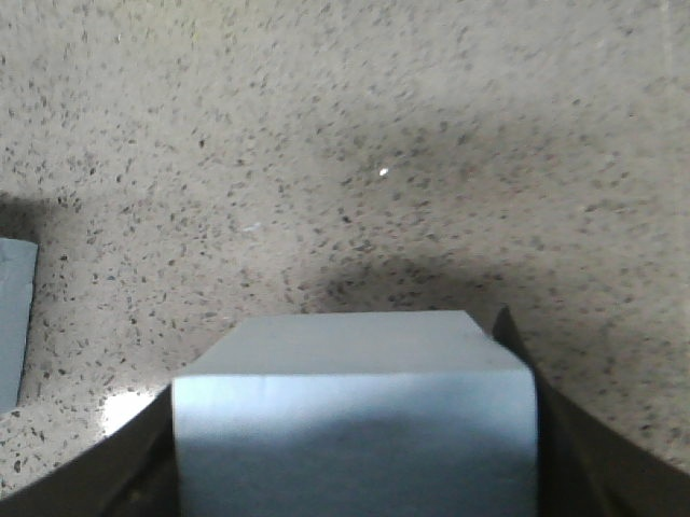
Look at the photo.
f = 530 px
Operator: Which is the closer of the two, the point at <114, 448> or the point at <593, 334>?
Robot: The point at <114, 448>.
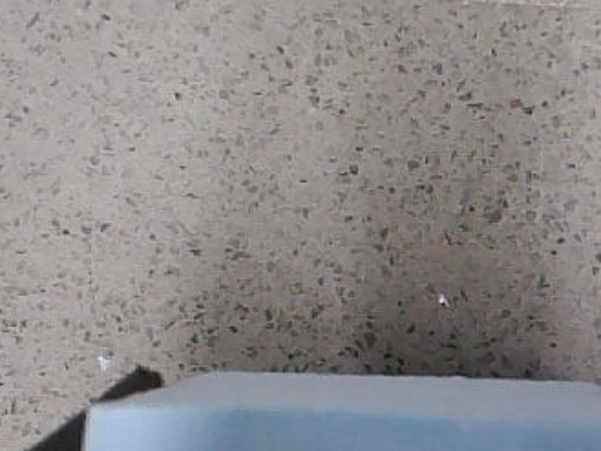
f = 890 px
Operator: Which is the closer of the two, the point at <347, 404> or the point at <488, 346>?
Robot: The point at <347, 404>.
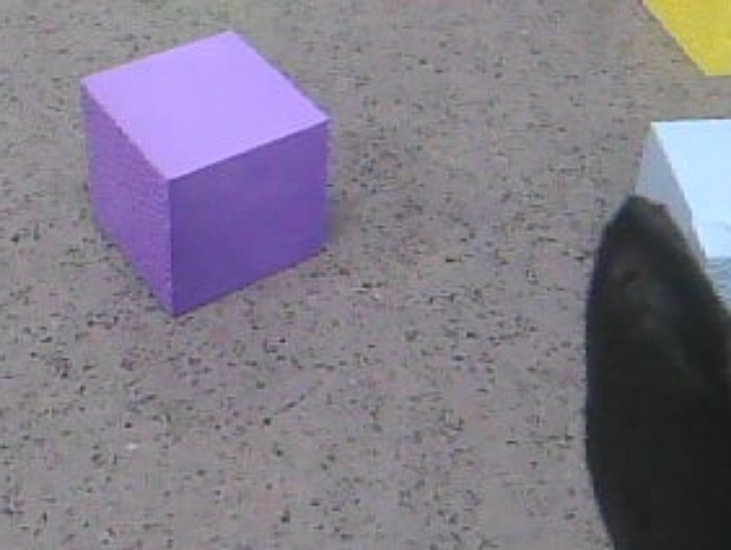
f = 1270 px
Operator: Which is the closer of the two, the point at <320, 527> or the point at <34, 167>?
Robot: The point at <320, 527>.
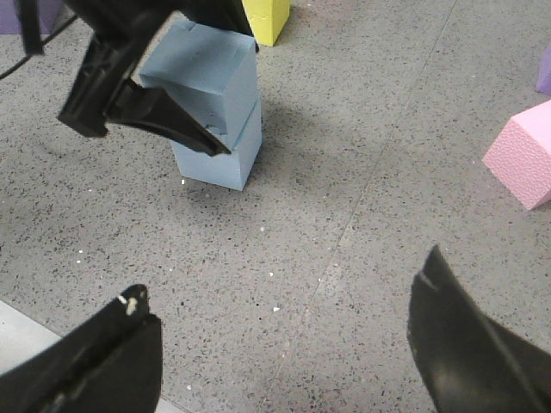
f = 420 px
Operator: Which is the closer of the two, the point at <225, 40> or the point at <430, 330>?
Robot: The point at <430, 330>.
